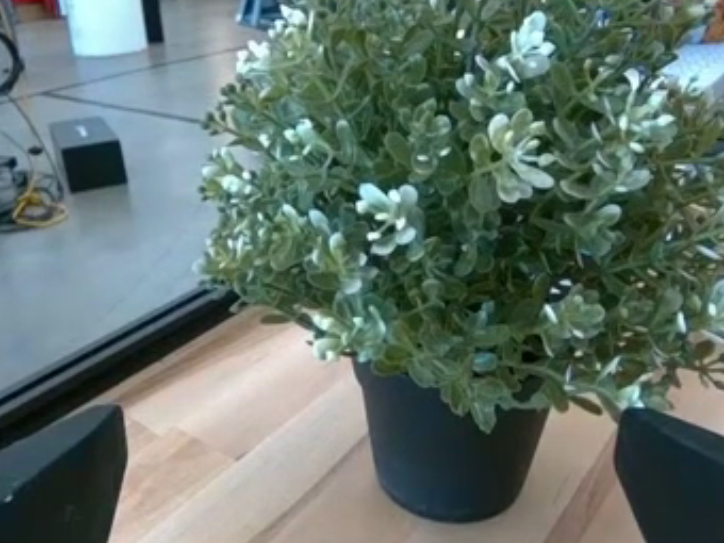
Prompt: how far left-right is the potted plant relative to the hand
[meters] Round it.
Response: 0.03 to the right

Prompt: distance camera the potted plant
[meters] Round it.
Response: 0.18

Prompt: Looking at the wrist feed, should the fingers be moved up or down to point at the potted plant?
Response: up

